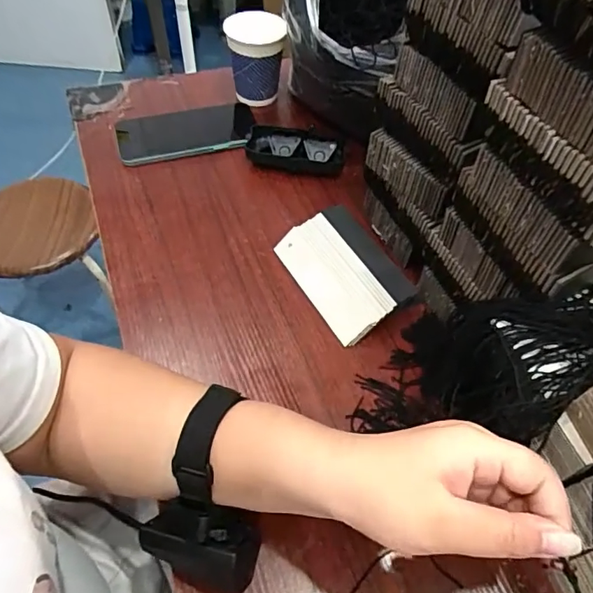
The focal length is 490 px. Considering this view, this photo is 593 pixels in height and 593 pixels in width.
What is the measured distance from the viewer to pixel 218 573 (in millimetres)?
294

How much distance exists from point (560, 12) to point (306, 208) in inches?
12.13

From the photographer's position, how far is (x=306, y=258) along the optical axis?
0.469m

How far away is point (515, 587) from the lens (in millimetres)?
324

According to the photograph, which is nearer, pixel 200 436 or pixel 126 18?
pixel 200 436

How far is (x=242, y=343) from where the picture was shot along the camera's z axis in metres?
0.424

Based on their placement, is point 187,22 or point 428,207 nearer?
point 428,207

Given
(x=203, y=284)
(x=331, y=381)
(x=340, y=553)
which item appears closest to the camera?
(x=340, y=553)

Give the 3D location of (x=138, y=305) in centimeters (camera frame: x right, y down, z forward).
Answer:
(-14.2, 0.8, 44.5)

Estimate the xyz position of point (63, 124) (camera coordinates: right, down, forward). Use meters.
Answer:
(-0.815, -0.600, 1.726)

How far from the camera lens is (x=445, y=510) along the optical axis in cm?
22.2

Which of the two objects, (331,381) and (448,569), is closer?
(448,569)

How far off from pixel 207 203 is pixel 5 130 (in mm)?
1670

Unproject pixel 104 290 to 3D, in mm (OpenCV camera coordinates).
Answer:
(-411, -13, 1059)

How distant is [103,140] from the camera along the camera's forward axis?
22.87 inches

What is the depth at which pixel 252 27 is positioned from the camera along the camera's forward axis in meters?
0.595

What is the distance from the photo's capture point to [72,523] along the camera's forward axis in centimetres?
42.4

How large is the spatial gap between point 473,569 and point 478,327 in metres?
0.159

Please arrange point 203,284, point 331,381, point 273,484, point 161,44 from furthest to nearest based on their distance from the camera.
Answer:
point 161,44, point 203,284, point 331,381, point 273,484

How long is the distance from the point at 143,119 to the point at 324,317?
34.9cm

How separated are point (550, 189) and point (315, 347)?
22.1cm

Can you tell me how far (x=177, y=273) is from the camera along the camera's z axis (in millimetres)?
459

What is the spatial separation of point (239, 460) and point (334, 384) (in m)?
0.145
